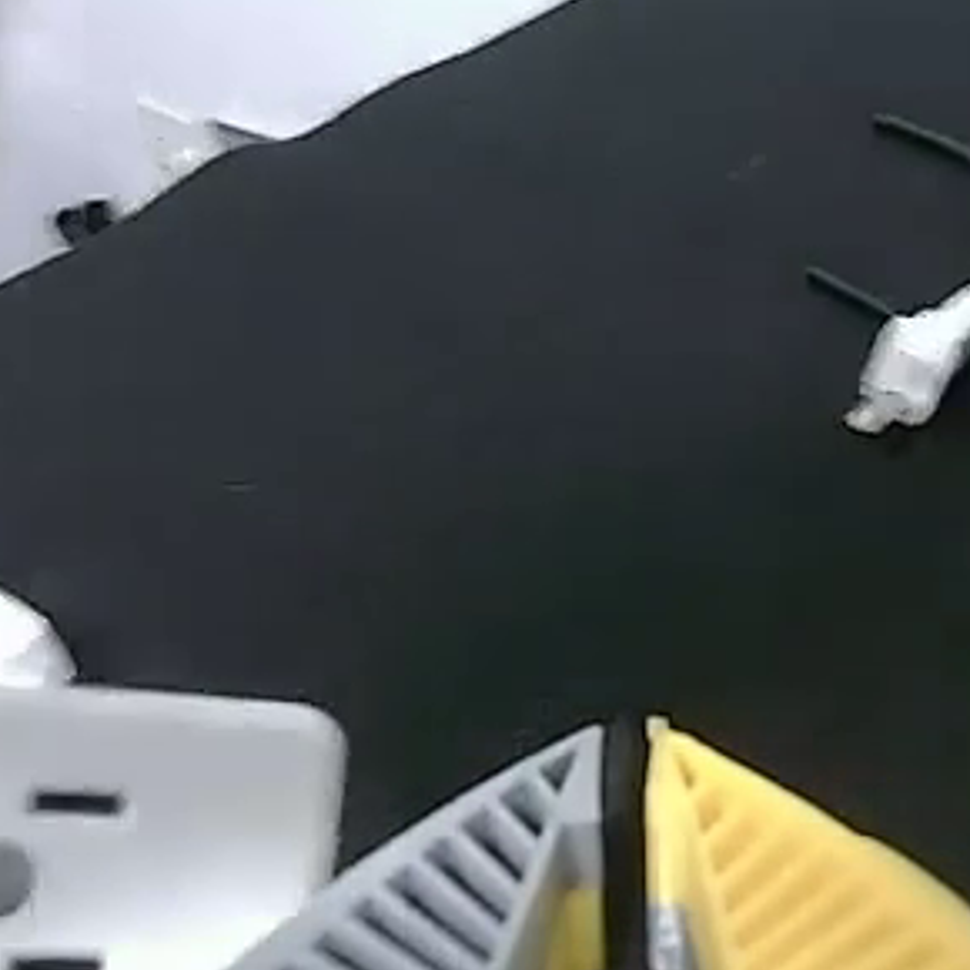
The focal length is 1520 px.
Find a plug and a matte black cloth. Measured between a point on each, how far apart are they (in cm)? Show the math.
Plug: pixel (914, 356), depth ≈ 33.4 cm
Matte black cloth: pixel (426, 429), depth ≈ 36.7 cm
Difference across the image ≈ 11.4 cm
Depth difference = 36.7 − 33.4 = 3.3 cm
Distance = √(difference across the image² + depth difference²) = √(11.4² + 3.3²) = 11.9 cm
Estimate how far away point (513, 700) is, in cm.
29.2
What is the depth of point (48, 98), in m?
1.542
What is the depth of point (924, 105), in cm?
45.8
